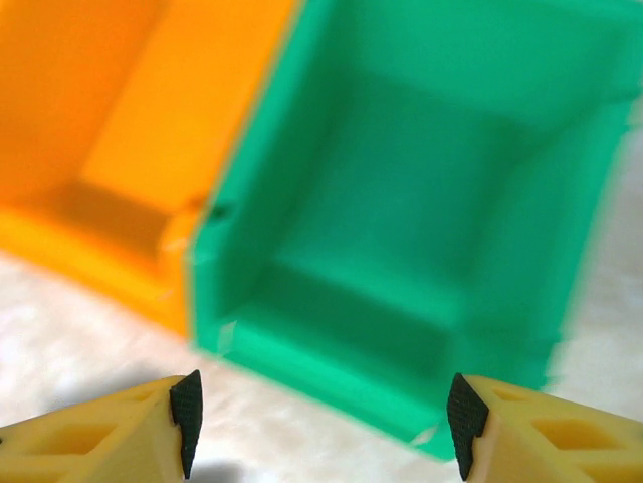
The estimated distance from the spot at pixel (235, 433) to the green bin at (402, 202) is 14.6 cm.
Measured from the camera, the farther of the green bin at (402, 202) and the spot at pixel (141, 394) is the green bin at (402, 202).
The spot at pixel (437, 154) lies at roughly 20.8 cm from the camera.
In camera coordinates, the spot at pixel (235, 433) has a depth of 20.0 cm.
